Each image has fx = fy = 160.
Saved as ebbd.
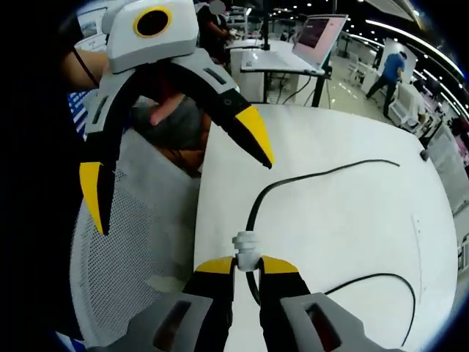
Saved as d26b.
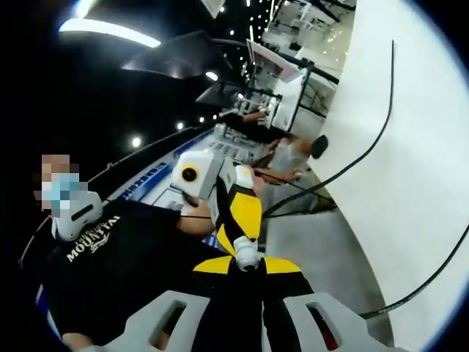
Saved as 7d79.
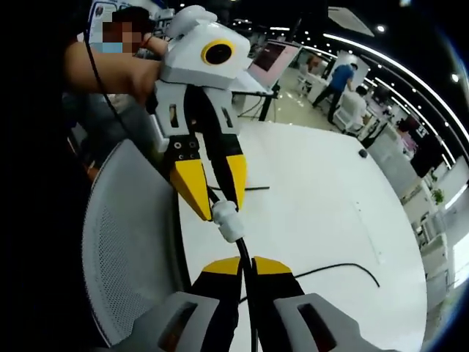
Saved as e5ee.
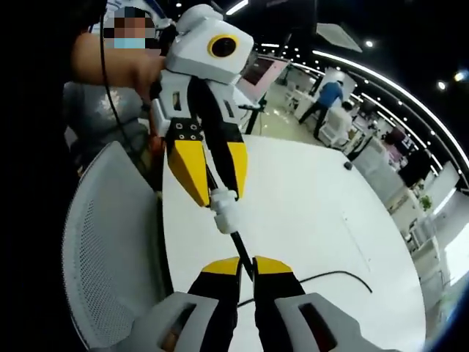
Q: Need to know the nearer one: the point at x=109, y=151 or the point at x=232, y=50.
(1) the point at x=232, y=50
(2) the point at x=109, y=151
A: 1
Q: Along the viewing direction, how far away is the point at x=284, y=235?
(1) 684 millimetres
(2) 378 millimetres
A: 2
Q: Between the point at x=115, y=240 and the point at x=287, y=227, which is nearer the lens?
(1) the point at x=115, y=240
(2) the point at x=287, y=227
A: 1
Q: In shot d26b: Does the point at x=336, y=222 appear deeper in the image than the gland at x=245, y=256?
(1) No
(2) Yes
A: 2
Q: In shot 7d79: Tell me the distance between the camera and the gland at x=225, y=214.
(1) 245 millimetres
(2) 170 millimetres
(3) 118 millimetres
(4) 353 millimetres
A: 3
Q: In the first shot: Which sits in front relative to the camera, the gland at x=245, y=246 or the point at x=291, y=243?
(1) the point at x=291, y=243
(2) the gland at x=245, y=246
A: 2
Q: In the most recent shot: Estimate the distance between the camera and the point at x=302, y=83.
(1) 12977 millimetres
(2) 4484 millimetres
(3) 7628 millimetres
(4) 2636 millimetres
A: 2
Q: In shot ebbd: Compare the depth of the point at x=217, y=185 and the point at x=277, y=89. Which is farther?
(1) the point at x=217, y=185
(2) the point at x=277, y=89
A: 2
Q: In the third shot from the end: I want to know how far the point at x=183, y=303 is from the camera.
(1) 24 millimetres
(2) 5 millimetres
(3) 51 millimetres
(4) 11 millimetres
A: 3
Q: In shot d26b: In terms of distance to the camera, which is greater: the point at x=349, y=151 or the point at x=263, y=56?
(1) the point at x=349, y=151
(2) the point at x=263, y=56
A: 2
